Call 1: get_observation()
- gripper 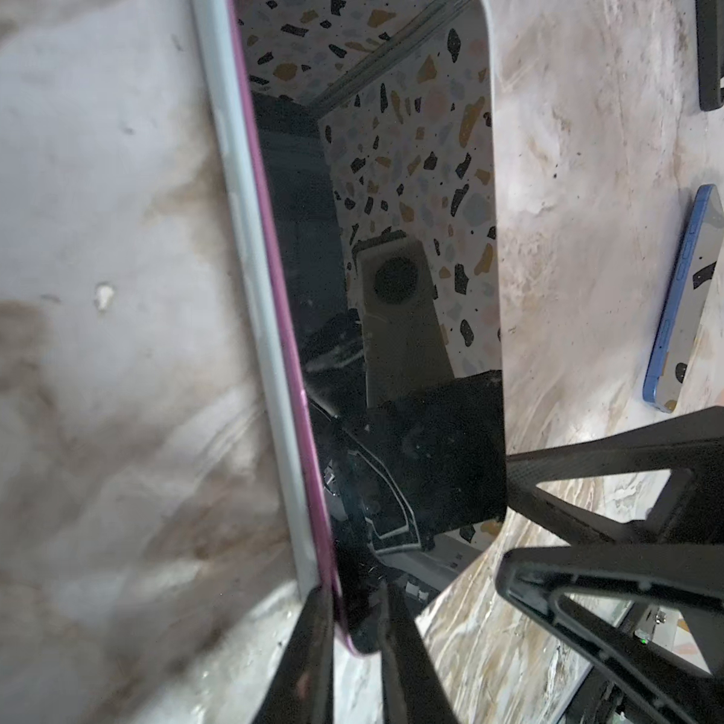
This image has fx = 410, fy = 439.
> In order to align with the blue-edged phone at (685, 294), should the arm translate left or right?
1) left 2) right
2
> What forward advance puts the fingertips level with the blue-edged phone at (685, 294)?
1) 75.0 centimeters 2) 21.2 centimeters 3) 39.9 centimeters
2
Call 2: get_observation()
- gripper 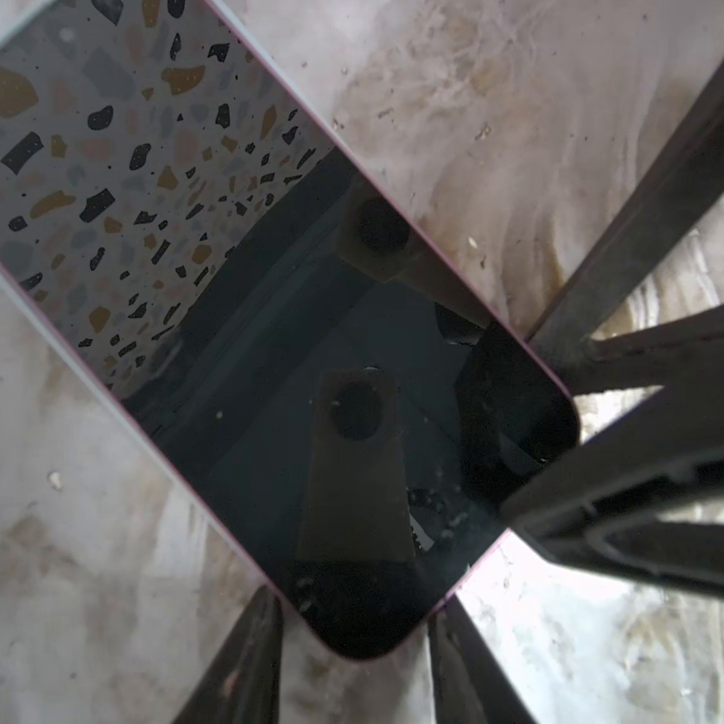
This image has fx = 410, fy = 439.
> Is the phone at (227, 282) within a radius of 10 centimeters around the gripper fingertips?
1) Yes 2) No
1
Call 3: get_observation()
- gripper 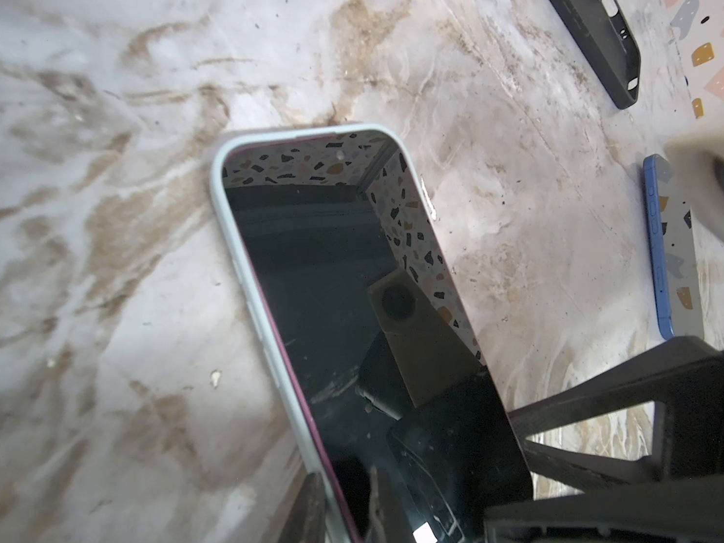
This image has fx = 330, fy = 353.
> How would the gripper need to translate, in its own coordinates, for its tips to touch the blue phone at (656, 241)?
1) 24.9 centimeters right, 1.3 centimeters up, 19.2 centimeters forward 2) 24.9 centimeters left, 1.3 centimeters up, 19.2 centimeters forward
1
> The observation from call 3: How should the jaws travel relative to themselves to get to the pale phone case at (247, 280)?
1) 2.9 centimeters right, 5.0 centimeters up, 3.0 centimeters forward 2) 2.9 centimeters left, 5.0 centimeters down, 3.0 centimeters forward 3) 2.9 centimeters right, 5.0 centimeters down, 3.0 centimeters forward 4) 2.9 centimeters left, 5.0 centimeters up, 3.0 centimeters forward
4
